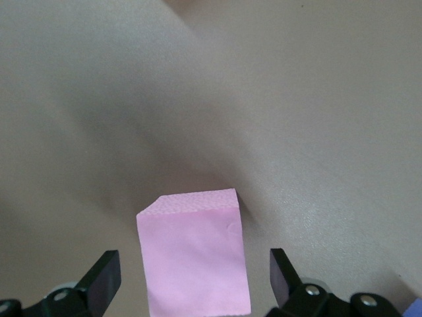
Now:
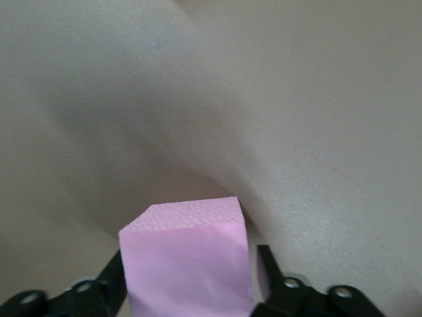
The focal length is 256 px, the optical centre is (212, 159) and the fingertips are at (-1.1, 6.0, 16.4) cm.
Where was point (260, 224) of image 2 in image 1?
[255, 212]
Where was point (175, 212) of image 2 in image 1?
[182, 201]
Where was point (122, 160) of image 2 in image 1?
[135, 156]
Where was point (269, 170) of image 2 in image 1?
[263, 166]
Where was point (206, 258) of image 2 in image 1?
[208, 236]
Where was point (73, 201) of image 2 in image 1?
[92, 192]
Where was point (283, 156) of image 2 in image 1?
[276, 154]
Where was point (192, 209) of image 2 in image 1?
[196, 198]
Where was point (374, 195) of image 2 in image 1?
[356, 187]
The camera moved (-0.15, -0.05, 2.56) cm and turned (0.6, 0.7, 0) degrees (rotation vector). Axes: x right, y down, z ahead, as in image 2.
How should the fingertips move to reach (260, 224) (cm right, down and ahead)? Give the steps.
Match in image 1: (255, 212)
Lens distortion: small
With the camera's turn undone = (255, 212) rotated by (-0.6, -0.7, 0) degrees = (252, 215)
Parallax in y = 215 - 224 = -9 px, too small to triangulate
Estimated depth ~ 17.5 cm
Right of the camera = (x - centre x) * depth / focal length = (260 - 212) * 17.5 / 256 = 3.3 cm
Down from the camera = (y - centre y) * depth / focal length = (224 - 159) * 17.5 / 256 = 4.4 cm
Offset = (right, down, depth) - fingertips = (3.3, 4.4, 17.5) - (-1.1, 6.0, 16.4) = (4.4, -1.6, 1.1) cm
Is that point where the fingertips would close? maybe
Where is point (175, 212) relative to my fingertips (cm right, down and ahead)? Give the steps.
Match in image 1: (182, 201)
Lens distortion: small
With the camera's turn undone = (182, 201) rotated by (-0.6, -0.7, 0) degrees = (179, 204)
Parallax in y = 204 - 212 = -8 px, too small to triangulate
Estimated depth ~ 14.8 cm
Right of the camera = (x - centre x) * depth / focal length = (175 - 212) * 14.8 / 256 = -2.1 cm
Down from the camera = (y - centre y) * depth / focal length = (212 - 159) * 14.8 / 256 = 3.1 cm
Offset = (right, down, depth) - fingertips = (-2.1, 3.1, 14.8) - (-1.1, 6.0, 16.4) = (-1.0, -2.9, -1.6) cm
Is that point where the fingertips would close? no
